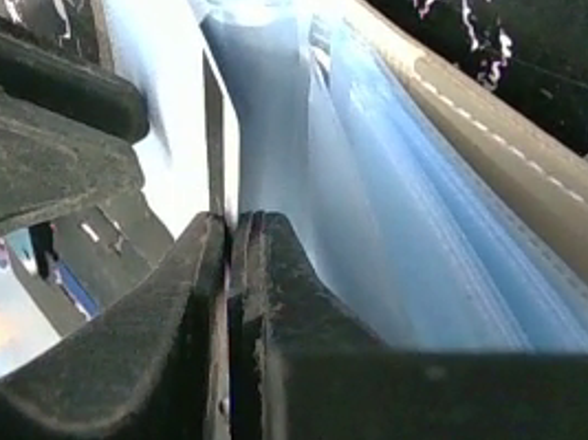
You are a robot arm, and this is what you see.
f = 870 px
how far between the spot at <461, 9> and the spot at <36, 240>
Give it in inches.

10.9 in.

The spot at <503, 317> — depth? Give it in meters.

0.116 m.

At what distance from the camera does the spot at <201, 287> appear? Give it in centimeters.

10.6 cm.

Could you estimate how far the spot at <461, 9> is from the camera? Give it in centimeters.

11.8 cm.

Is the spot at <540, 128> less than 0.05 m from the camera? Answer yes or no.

No.

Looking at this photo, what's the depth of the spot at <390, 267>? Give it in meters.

0.131 m.

